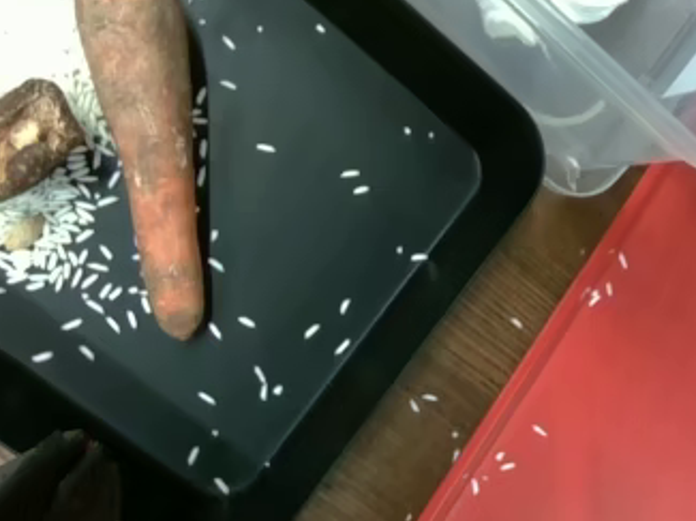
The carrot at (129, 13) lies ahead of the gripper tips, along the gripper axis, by 0.154m.
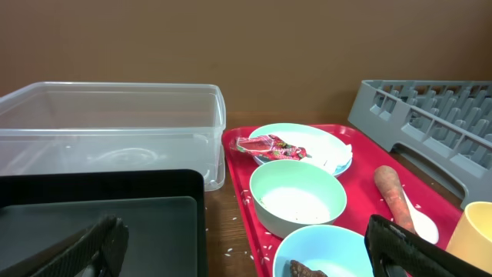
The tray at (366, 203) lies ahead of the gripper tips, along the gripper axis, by 0.214m.
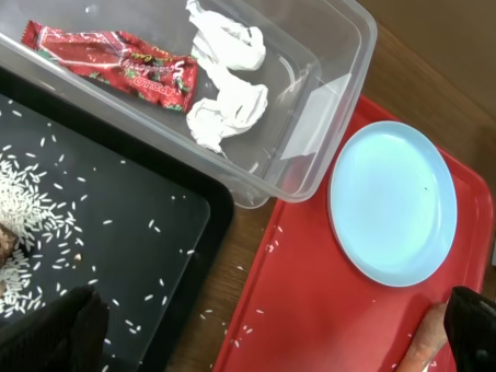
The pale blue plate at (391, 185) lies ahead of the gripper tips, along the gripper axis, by 0.303m.
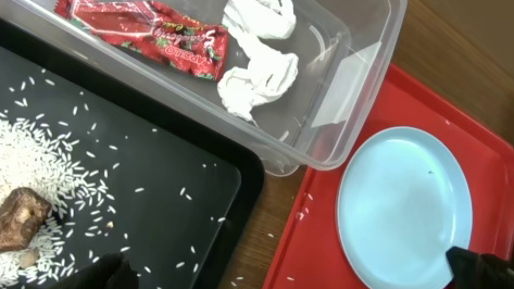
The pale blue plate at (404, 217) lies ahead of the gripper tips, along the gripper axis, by 0.251m.
